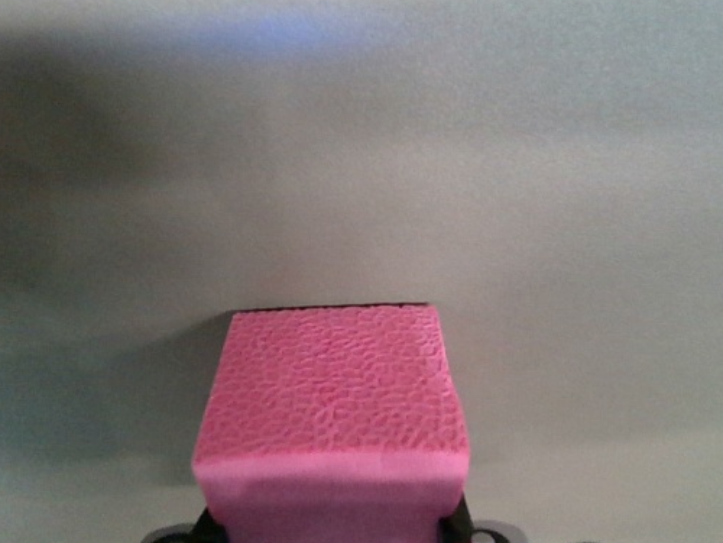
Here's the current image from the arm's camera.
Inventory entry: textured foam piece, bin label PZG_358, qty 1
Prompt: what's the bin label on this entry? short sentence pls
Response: The bin label is PZG_358.

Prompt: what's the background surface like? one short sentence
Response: It's a plain greyish surface with soft shadows on it.

Prompt: How far does the hot-pink block at 334,442 lie from the point of view of this shot, in centimetres? Answer in a sentence.
Response: Seen from the camera, the hot-pink block at 334,442 lies at a depth of 11.2 cm.

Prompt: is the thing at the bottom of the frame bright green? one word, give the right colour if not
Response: Pink

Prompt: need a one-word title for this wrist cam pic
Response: Block

Prompt: Give an estimate of the distance between the spot at 651,109 and the hot-pink block at 334,442. In centimetres, please. Answer in a sentence.
Response: As the crow flies, the spot at 651,109 to the hot-pink block at 334,442 is 11.6 cm.

